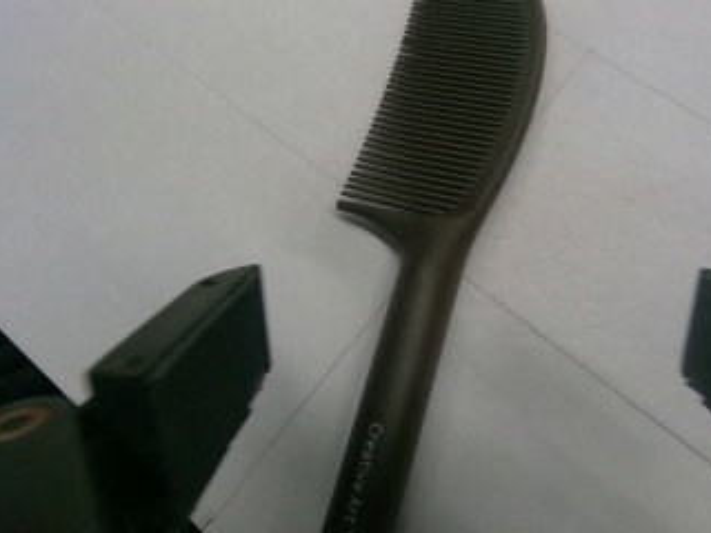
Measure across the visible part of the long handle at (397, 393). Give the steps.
Real size ≈ 1.8 cm
Opposite edges: (367, 385), (427, 402)
Size in pixels = √((427 - 367)² + (402 - 385)²) = 62 px
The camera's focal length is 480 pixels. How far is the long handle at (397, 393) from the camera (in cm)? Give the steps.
Distance from the camera = focal length · real size / size in pixels = 480 · 1.8 / 62 = 13.9 cm
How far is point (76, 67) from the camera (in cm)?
18.5
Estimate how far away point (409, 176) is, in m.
0.16
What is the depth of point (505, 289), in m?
0.15
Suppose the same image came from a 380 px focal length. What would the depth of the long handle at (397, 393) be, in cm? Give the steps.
Distance from the camera = focal length · real size / size in pixels = 380 · 1.8 / 62 = 11.0 cm
